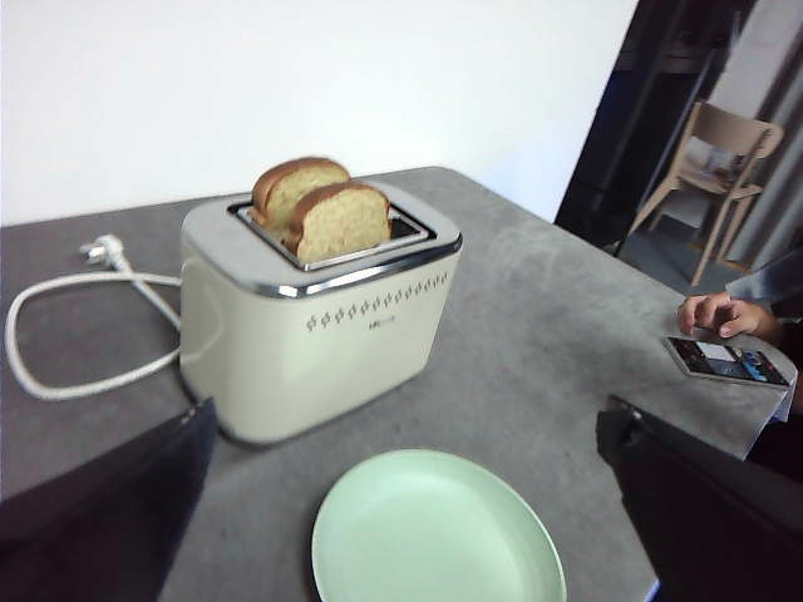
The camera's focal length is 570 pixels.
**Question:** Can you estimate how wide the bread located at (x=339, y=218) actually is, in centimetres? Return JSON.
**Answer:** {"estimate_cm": 6.0}

